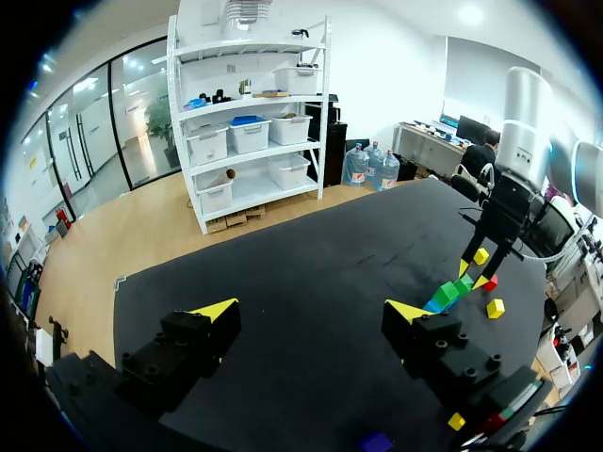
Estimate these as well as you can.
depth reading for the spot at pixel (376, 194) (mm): 591
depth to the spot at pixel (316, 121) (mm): 1601
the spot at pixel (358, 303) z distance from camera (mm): 308
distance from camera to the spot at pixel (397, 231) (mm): 457
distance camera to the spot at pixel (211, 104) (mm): 1001
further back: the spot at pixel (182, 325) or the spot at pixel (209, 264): spot at pixel (209, 264)
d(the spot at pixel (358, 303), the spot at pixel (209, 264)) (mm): 290
